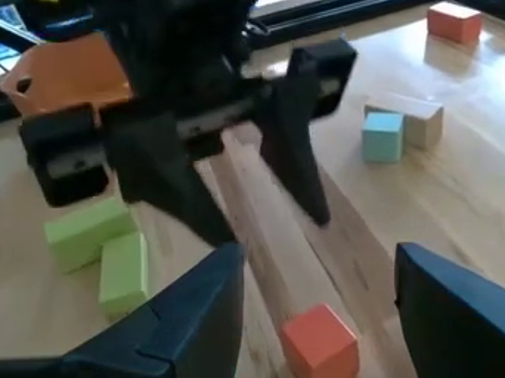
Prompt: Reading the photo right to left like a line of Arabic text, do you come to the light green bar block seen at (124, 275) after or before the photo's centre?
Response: After.

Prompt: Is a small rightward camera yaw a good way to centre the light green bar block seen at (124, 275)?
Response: No.

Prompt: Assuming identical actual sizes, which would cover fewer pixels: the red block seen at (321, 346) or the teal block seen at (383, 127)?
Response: The teal block.

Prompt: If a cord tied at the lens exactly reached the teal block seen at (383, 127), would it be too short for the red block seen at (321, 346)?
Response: No.

